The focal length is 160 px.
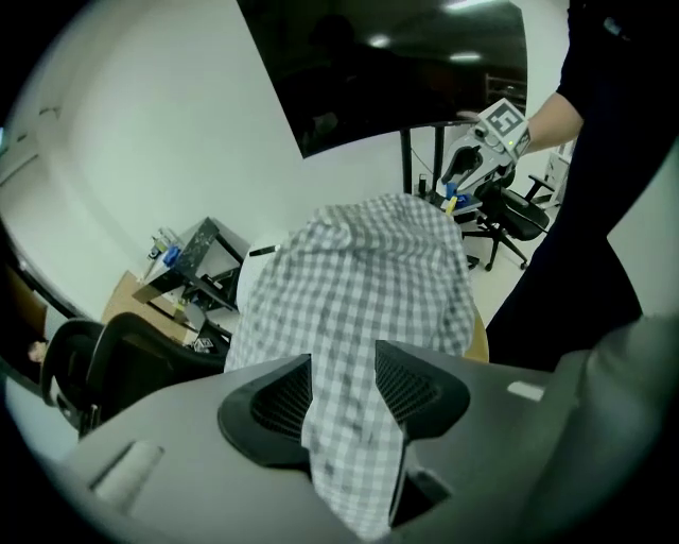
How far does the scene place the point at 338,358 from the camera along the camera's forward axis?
0.508 ft

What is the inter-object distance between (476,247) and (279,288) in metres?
1.600

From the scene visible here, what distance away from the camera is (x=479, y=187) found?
2.943 feet

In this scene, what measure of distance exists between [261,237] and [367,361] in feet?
4.104

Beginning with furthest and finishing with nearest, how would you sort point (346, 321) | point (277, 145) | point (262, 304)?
point (277, 145) > point (262, 304) > point (346, 321)

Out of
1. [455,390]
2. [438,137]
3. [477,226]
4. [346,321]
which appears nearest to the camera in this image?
[455,390]

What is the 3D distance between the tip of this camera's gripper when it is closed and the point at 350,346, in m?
0.057

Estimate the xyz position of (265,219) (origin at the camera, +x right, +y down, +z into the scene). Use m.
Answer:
(-0.575, -0.364, 1.117)

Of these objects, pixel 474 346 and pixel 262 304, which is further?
pixel 474 346

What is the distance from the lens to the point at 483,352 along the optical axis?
0.860ft

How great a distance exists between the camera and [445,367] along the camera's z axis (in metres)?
0.063

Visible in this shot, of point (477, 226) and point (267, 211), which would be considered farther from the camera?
point (477, 226)

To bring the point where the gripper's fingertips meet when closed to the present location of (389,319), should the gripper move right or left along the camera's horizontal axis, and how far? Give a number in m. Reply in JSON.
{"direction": "right", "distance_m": 0.047}

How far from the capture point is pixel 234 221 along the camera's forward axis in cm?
107.3

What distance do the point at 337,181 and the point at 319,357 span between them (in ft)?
3.522

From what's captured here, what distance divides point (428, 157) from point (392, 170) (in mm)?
278

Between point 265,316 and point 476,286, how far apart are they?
4.556 feet

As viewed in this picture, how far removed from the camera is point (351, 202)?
1.126m

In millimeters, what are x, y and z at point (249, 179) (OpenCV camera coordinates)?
(-595, -573, 876)

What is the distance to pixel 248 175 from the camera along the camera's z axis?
860 mm

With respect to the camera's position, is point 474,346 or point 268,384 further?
point 474,346

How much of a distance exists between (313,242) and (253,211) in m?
1.096

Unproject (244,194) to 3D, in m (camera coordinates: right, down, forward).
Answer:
(-0.667, -0.498, 0.946)

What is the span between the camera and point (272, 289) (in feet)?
0.736

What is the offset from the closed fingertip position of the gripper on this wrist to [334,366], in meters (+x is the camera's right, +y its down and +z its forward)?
(-0.016, 0.049, 0.042)

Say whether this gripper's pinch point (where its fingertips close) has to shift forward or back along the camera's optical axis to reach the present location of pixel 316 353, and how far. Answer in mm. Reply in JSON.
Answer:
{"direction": "forward", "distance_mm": 51}

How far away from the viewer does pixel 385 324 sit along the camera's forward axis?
17.1cm
